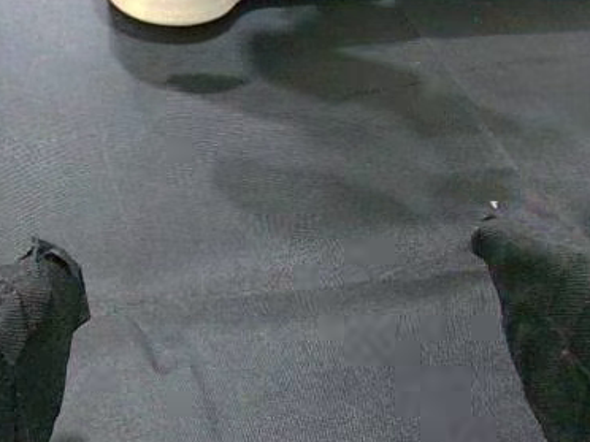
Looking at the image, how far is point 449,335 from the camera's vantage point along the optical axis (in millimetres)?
204

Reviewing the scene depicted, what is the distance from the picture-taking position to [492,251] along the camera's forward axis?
0.353ft

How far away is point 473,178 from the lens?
0.815ft

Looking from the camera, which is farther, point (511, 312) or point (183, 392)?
point (183, 392)

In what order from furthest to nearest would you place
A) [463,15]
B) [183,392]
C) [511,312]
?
[463,15], [183,392], [511,312]

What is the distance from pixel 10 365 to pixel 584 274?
72 mm

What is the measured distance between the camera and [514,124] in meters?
0.271

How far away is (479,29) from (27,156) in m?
0.212

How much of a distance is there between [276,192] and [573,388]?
0.502 ft

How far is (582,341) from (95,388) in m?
0.133

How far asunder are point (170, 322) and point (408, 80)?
15.2 centimetres

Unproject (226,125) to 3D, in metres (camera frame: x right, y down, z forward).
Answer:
(-0.027, -0.036, 0.245)

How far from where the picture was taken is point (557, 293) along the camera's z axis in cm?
8.8

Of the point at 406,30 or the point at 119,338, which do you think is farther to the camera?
the point at 406,30

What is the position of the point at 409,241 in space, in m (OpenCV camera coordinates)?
(0.039, 0.007, 0.224)

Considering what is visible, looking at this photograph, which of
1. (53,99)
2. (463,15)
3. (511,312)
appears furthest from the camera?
(463,15)

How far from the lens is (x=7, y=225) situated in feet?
0.661

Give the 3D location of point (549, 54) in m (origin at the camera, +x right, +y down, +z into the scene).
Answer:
(0.117, -0.077, 0.303)

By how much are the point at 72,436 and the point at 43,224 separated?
7.1 cm

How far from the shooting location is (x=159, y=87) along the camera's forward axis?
252 millimetres

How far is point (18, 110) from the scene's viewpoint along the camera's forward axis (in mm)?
233

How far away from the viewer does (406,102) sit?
269mm

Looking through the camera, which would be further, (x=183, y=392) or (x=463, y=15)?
(x=463, y=15)
